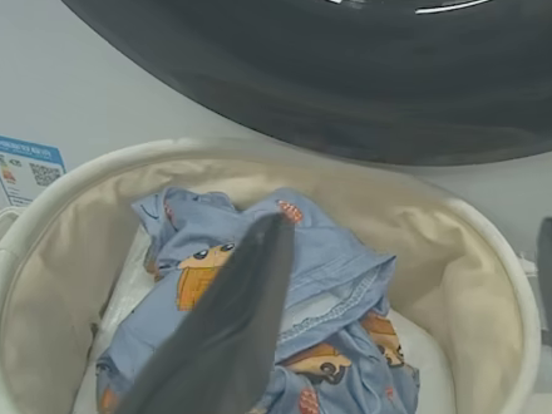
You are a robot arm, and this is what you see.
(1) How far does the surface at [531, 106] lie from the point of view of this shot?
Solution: 13.2 inches.
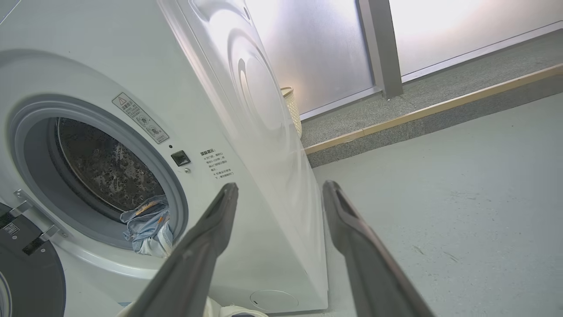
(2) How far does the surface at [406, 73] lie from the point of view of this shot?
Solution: 44.4 inches.
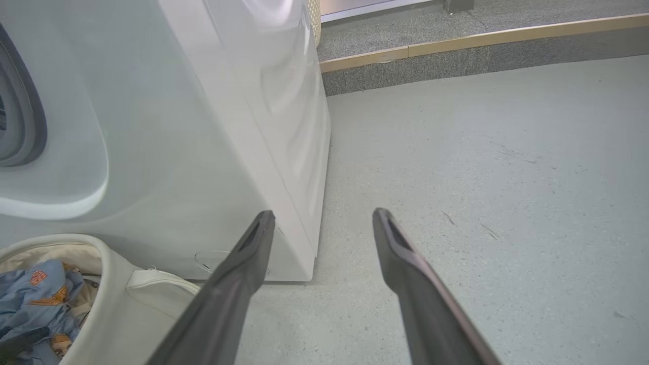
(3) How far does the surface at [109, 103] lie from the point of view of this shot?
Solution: 6.8 inches.
